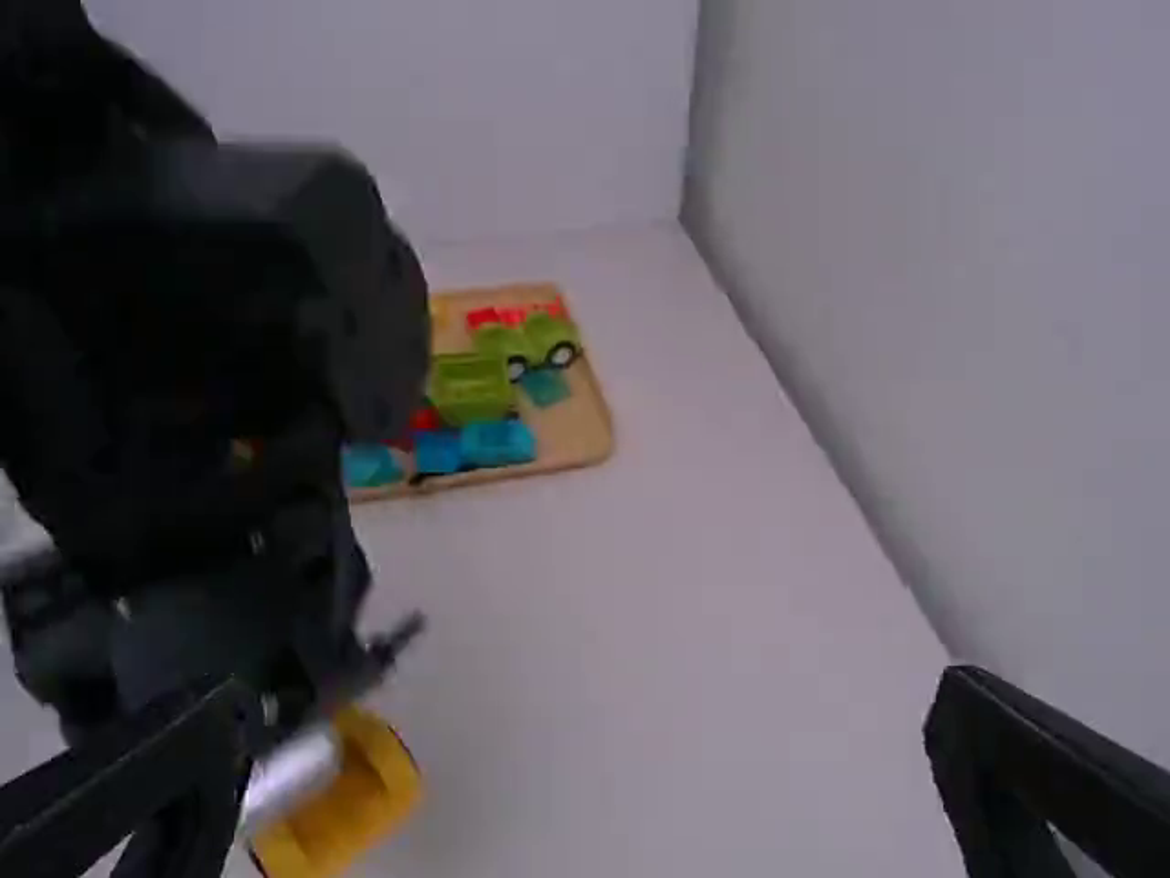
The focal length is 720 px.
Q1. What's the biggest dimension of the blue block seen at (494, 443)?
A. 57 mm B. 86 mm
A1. A

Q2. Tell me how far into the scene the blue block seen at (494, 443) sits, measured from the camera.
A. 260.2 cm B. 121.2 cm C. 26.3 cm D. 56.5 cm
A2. D

